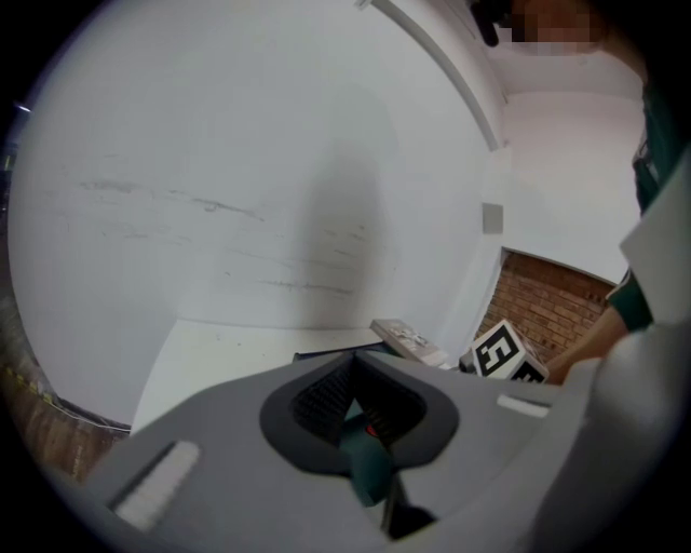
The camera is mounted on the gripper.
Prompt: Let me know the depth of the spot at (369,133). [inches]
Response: 15 in

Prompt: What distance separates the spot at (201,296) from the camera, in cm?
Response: 31 cm

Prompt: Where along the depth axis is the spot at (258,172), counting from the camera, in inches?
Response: 12 in

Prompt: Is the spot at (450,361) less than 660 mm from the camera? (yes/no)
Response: No

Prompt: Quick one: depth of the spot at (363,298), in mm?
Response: 564 mm

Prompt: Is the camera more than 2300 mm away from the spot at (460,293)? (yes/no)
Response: No

